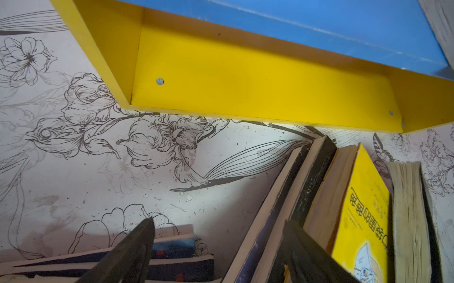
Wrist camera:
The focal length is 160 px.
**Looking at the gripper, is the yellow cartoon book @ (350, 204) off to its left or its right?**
right

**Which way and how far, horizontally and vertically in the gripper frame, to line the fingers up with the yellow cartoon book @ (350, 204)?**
right 5.2 in; down 1.5 in

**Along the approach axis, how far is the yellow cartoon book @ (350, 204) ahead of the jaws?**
1.9 in

